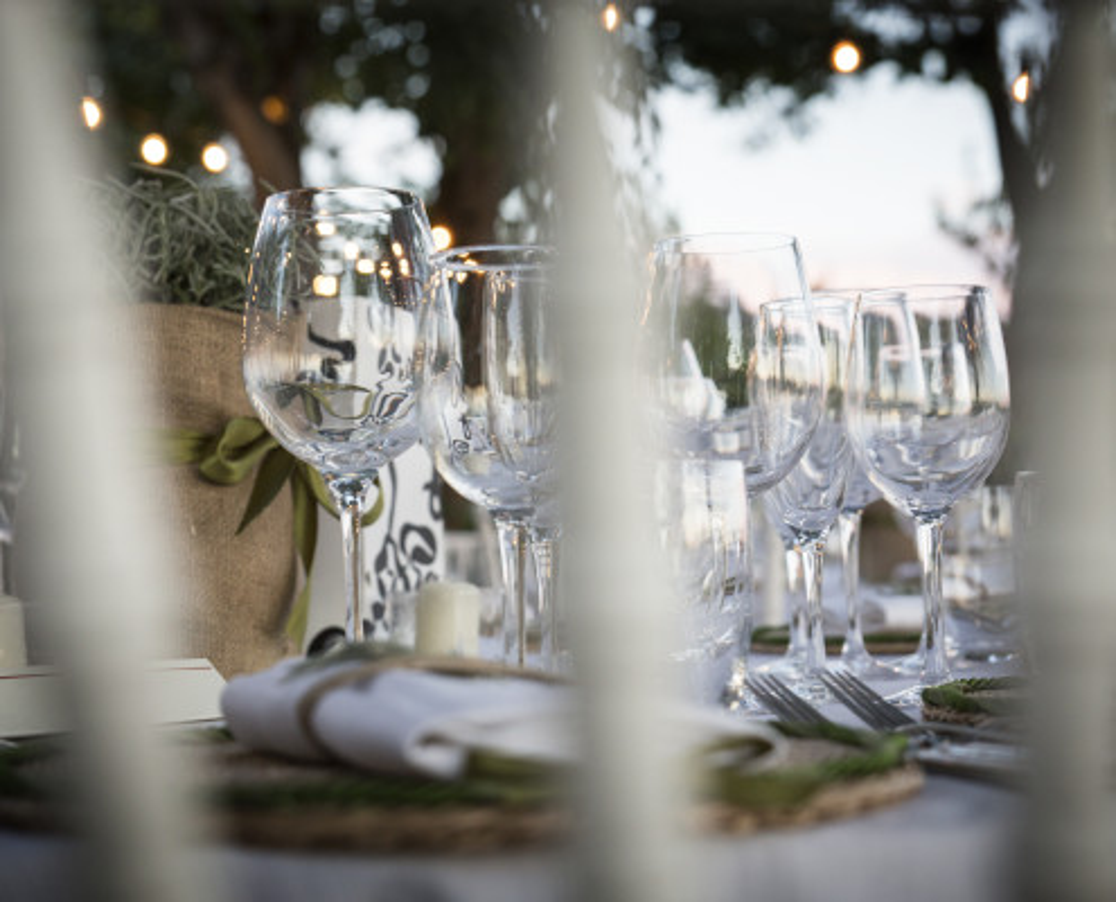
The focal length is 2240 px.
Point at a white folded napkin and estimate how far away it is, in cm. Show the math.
Pixel: (424, 718)
Endpoints: (222, 709), (781, 740)
Size in the image = sqrt((781 - 222)^2 + (740 - 709)^2) = 560 px
Real size: about 21.9 cm
Depth = focal length * real size / size in the image = 2240 * 21.9 / 560 = 87.6 cm
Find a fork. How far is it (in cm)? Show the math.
Pixel: (918, 745)
Endpoints: (747, 682), (1024, 772)
Size in the image = sqrt((1024 - 747)^2 + (772 - 682)^2) = 291 px
Real size: about 12.3 cm
Depth = focal length * real size / size in the image = 2240 * 12.3 / 291 = 94.7 cm
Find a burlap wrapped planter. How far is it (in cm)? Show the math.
Pixel: (213, 513)
Endpoints: (181, 310), (249, 670)
Size in the image = sqrt((249 - 181)^2 + (670 - 310)^2) = 366 px
Real size: about 23.3 cm
Depth = focal length * real size / size in the image = 2240 * 23.3 / 366 = 142.6 cm
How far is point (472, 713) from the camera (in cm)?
86.2
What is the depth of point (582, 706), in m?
0.63
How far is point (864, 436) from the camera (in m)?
1.33
